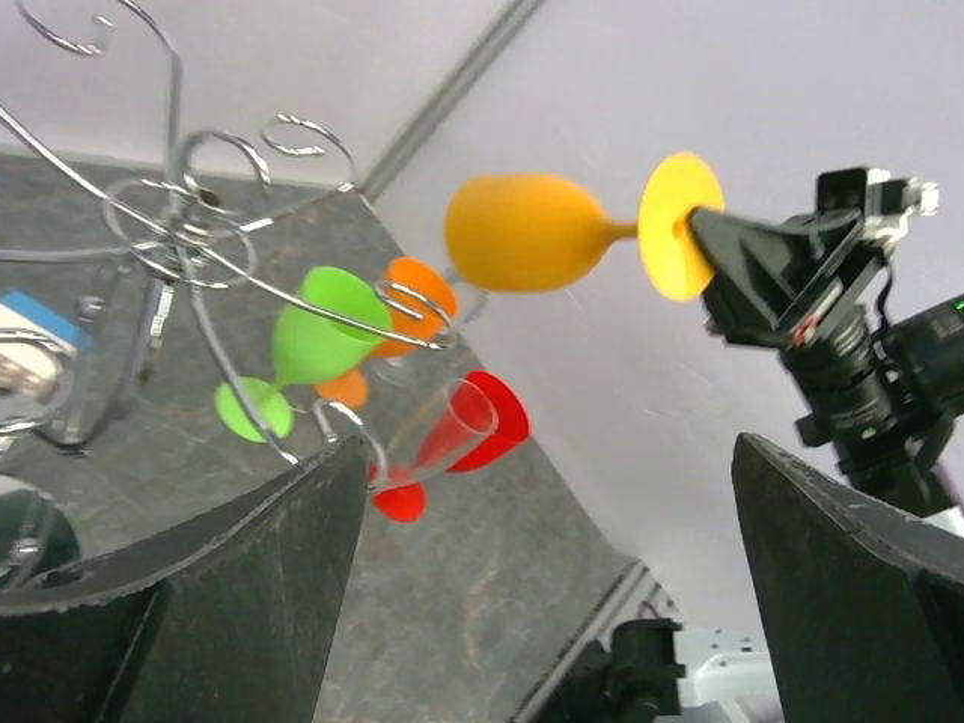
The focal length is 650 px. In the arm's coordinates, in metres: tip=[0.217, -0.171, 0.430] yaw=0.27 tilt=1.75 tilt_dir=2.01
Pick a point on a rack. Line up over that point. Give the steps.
Rack: pixel (176, 252)
Where the gripper would land: below the image
Gap right in the image ≈ -0.100 m
Gap up in the image ≈ 0.113 m
Image right, in the arm's axes = (cos(yaw), sin(yaw)) = (cos(0.27), sin(0.27)) = (0.964, 0.267)
Image up, in the arm's axes = (-sin(yaw), cos(yaw)) = (-0.267, 0.964)
Move = gap right × image right + gap up × image up = -0.100 × (0.964, 0.267) + 0.113 × (-0.267, 0.964) = (-0.127, 0.082) m
Target = tip + move = (0.217, -0.171) + (-0.127, 0.082) = (0.090, -0.089) m
Length of the move = √((-0.127)² + 0.082²) = 0.151 m
Lined up to begin with (within 0.02 m)? 0.151 ≥ 0.02, so no
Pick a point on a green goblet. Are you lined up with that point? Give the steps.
Green goblet: pixel (323, 347)
Where the gripper would land: below the image
Gap right in the image ≈ -0.003 m
Gap up in the image ≈ 0.330 m
Image right, in the arm's axes = (cos(yaw), sin(yaw)) = (cos(0.27), sin(0.27)) = (0.964, 0.267)
Image up, in the arm's axes = (-sin(yaw), cos(yaw)) = (-0.267, 0.964)
Move = gap right × image right + gap up × image up = -0.003 × (0.964, 0.267) + 0.330 × (-0.267, 0.964) = (-0.091, 0.317) m
Target = tip + move = (0.217, -0.171) + (-0.091, 0.317) = (0.126, 0.146) m
Length of the move = √((-0.091)² + 0.317²) = 0.330 m
Lined up (within 0.02 m)? 0.330 ≥ 0.02, so no
